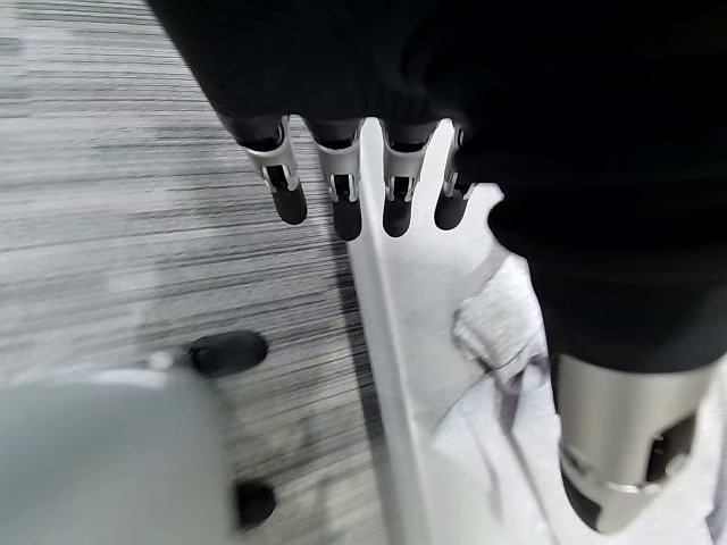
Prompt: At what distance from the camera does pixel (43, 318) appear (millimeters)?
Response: 473

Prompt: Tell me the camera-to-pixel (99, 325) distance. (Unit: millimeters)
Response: 493

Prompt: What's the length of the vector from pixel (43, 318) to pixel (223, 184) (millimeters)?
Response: 299

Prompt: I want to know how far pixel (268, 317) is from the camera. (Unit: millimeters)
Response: 568

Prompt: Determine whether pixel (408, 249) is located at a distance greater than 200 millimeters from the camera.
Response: yes

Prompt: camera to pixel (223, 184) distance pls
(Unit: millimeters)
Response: 551

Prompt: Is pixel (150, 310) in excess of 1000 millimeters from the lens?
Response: no

